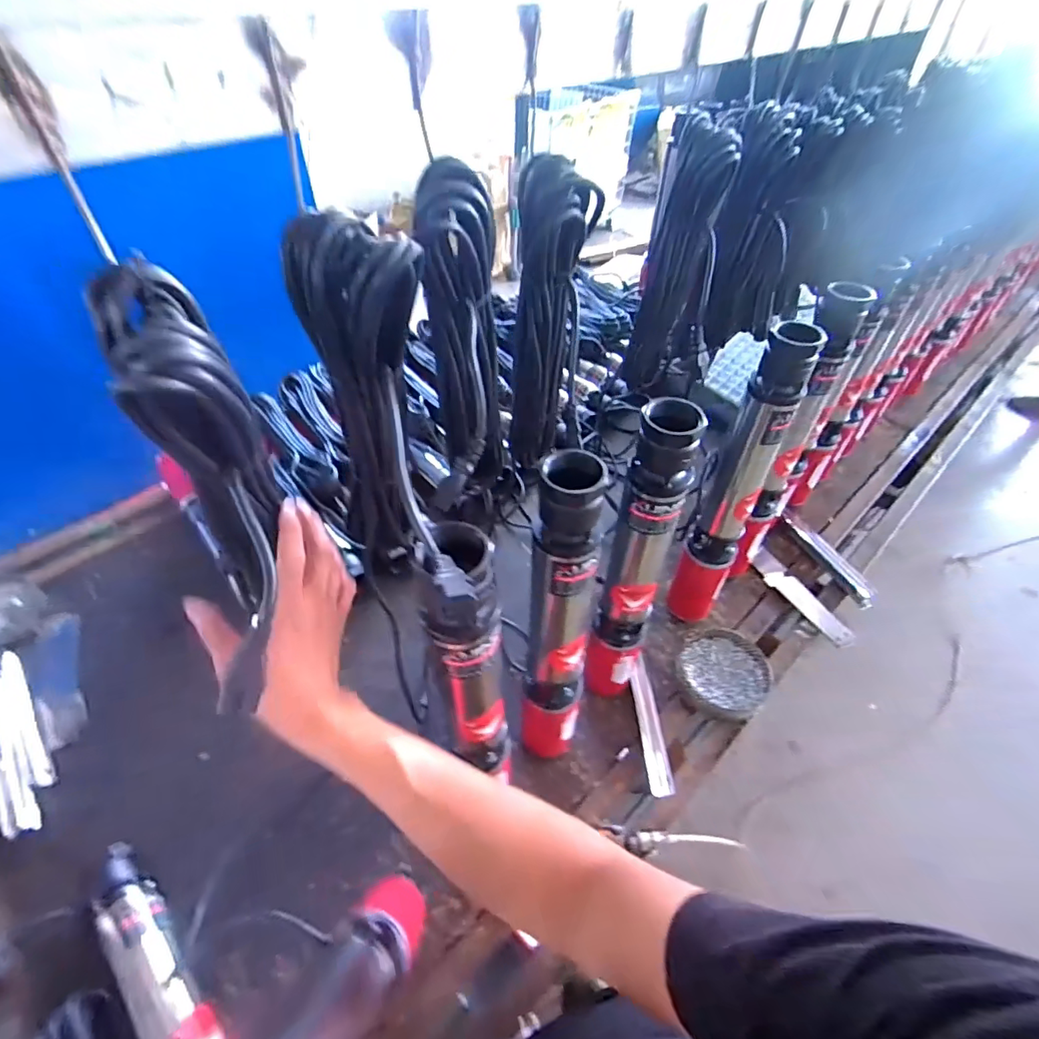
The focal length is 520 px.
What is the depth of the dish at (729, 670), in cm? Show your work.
Opposite edges: (675, 675), (773, 675)
Actual span ≈ 15.9 cm
Span in the image = 773 - 675 = 98 px
Distance = focal length × actual span / span in the image = 520 × 15.9 / 98 = 84.4 cm
